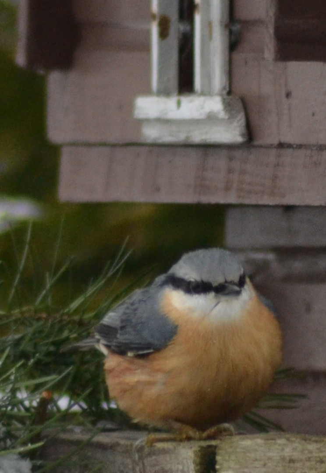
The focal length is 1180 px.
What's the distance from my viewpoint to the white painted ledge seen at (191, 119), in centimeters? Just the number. 44.0
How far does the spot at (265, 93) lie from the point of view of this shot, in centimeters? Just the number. 44.4
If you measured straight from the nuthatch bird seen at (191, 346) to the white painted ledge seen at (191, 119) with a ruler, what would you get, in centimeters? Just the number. 8.5
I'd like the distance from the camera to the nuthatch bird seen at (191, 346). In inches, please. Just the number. 17.5
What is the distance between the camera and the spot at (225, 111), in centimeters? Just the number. 43.6
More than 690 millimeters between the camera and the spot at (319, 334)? Nope.
